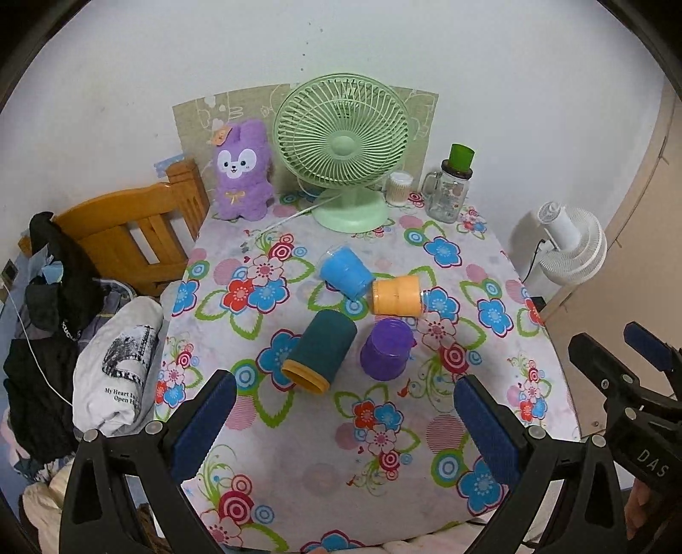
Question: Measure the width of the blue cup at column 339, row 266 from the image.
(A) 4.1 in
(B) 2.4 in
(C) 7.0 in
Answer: (B)

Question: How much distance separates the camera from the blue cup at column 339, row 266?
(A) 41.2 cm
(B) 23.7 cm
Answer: (A)

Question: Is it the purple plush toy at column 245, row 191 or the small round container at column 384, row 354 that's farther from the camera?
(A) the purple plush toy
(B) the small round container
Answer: (A)

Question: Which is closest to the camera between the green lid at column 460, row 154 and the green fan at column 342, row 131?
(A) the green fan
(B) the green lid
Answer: (A)

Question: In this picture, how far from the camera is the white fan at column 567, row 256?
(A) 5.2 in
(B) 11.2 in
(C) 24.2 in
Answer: (C)

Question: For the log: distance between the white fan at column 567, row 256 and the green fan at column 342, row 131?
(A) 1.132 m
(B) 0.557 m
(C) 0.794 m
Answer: (C)

